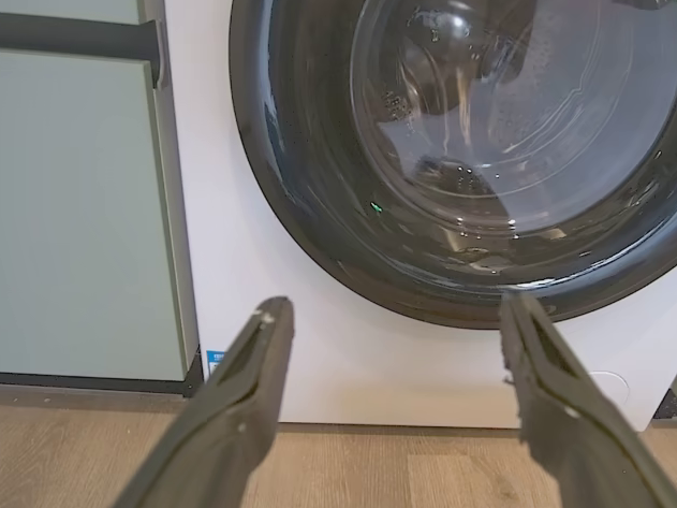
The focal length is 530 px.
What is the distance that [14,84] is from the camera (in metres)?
0.481

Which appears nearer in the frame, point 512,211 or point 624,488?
point 624,488

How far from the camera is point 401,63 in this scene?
45.7 centimetres

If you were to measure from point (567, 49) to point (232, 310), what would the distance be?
43.0 centimetres

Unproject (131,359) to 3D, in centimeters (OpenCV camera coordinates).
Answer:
(-24.3, 12.5, 66.2)

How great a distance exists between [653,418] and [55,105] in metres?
0.823

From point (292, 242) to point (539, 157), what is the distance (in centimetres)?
26.0

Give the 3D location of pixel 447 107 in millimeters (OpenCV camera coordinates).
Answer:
(102, -137, 480)

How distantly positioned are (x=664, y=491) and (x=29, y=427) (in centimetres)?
81.8

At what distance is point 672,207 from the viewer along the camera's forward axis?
18.52 inches

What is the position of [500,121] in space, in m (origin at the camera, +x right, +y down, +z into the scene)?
(0.154, -0.126, 0.484)

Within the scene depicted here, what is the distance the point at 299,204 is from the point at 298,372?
0.241 m

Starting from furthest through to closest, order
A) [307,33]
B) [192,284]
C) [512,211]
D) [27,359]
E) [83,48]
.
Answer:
[27,359]
[192,284]
[512,211]
[83,48]
[307,33]

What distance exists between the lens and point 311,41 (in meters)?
0.425

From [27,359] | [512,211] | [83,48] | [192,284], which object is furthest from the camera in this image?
[27,359]

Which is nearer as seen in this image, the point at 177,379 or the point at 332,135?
the point at 332,135

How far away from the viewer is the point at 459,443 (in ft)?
2.311

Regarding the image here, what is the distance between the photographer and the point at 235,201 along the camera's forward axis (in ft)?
1.709

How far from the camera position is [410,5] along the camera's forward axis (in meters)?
0.428

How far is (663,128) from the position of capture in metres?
0.450

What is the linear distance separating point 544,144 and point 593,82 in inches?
2.82

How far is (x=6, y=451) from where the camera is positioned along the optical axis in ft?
2.281

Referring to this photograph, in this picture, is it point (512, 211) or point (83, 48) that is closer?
point (83, 48)
